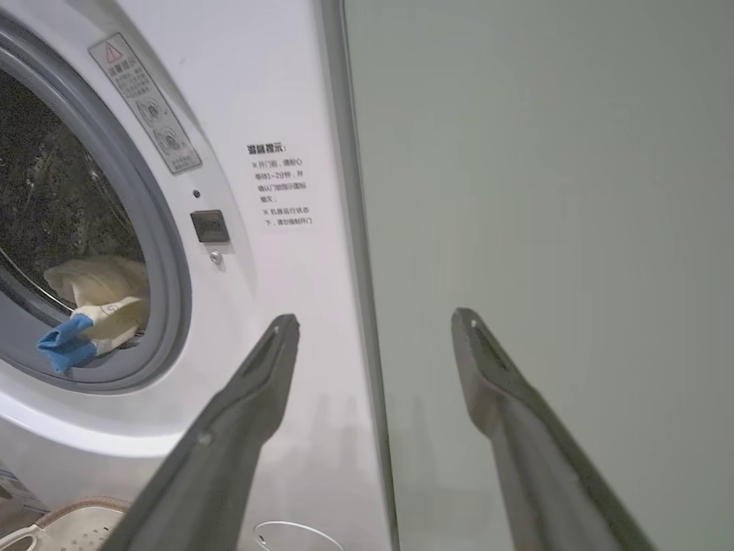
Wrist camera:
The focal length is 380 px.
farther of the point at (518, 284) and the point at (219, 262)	point at (219, 262)
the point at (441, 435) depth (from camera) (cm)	29.4
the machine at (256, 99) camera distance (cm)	19.2
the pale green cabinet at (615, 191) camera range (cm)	18.4
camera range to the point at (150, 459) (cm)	39.5
